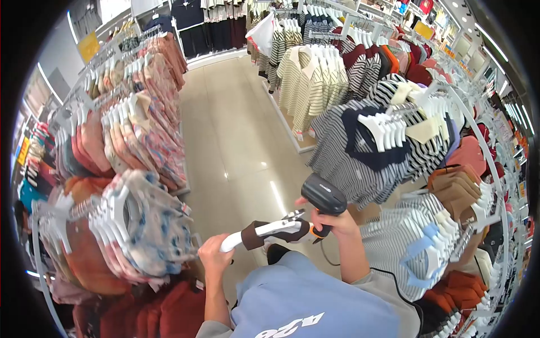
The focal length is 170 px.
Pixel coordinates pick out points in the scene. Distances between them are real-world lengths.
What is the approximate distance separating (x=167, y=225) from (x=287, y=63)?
1.150 m

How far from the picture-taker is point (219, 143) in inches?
67.52

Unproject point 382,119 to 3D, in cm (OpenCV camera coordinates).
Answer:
(40.5, -21.9, 54.1)

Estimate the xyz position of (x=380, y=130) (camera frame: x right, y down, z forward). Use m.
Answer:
(0.375, -0.167, 0.521)

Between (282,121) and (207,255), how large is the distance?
5.881 ft

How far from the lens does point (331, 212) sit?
1.088 ft

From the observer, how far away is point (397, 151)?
1.848 ft

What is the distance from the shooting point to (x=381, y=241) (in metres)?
0.663

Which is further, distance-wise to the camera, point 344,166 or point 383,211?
point 344,166

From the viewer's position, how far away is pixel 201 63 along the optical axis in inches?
90.89

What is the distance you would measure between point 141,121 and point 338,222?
871 mm

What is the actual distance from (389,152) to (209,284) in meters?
0.747

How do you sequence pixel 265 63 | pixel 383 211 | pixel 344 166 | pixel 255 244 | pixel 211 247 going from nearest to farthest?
pixel 211 247, pixel 255 244, pixel 383 211, pixel 344 166, pixel 265 63

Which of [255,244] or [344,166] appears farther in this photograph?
[344,166]

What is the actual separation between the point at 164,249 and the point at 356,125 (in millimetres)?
935

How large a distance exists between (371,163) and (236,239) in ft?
1.831

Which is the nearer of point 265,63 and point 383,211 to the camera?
point 383,211

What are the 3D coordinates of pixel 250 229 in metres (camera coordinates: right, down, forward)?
(-0.067, 0.137, 0.441)

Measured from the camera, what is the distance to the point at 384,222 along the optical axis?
0.607 m

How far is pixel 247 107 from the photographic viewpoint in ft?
6.492

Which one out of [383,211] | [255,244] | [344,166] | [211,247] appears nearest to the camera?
[211,247]

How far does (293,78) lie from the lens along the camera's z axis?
970 mm

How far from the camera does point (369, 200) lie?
2.231 feet
